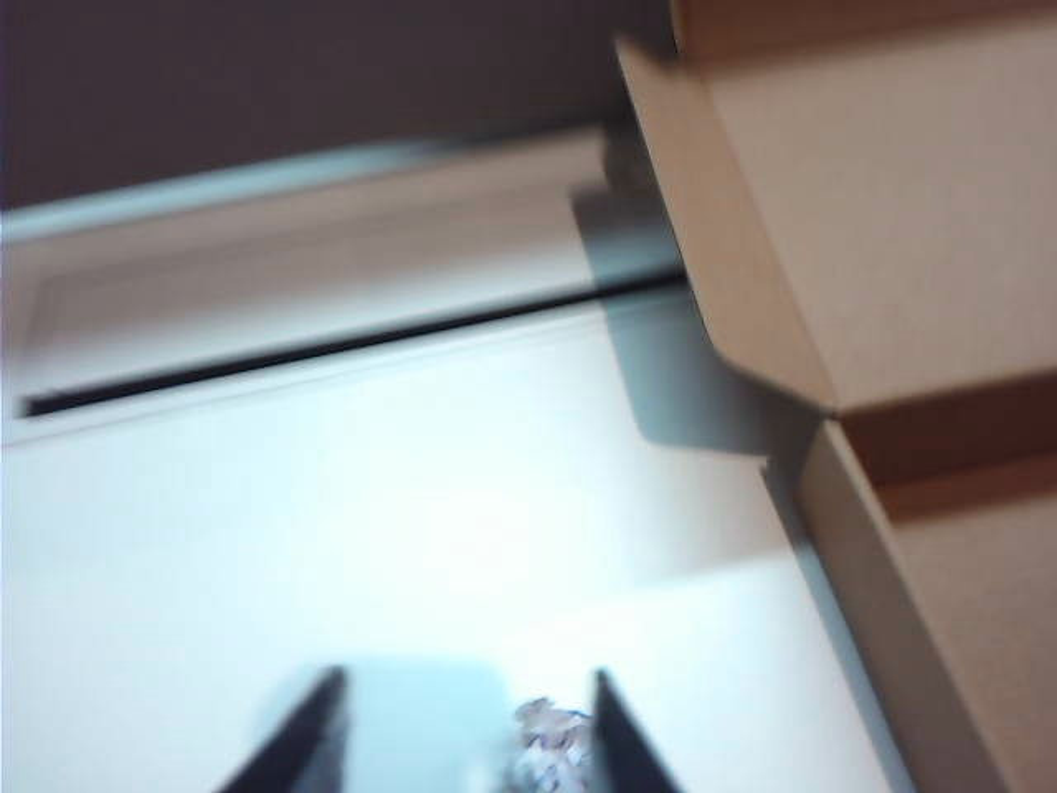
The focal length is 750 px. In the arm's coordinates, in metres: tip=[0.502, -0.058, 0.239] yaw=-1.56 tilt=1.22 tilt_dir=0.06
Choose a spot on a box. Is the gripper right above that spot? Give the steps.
Box: at (853, 152)
Going straight down, the gripper lands: below the image
Offset right in the image ≈ 0.131 m
Offset up in the image ≈ 0.265 m
Image right, in the arm's axes = (cos(yaw), sin(yaw)) = (cos(-1.56), sin(-1.56)) = (0.011, -1.000)
Image up, in the arm's axes = (-sin(yaw), cos(yaw)) = (1.000, 0.011)
Move = offset right × image right + offset up × image up = 0.131 × (0.011, -1.000) + 0.265 × (1.000, 0.011) = (0.266, -0.128) m
Target = tip + move = (0.502, -0.058) + (0.266, -0.128) = (0.768, -0.186) m
Distance to move = √(0.266² + (-0.128)²) = 0.295 m
Lined up (within 0.02 m)? 0.295 ≥ 0.02, so no
